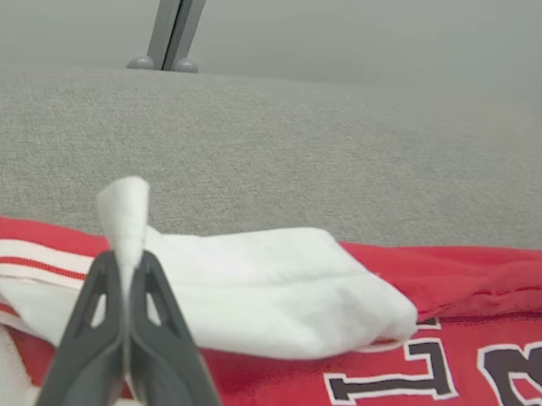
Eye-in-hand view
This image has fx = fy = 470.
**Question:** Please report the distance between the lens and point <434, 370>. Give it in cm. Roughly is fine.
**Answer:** About 22 centimetres

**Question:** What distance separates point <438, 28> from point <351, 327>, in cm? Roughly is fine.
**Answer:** About 82 centimetres

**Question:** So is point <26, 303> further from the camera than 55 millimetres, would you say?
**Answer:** Yes

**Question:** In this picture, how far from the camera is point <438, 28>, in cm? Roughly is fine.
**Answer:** About 88 centimetres

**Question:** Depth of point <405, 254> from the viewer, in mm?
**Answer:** About 258 millimetres

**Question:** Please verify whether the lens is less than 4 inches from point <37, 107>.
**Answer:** No

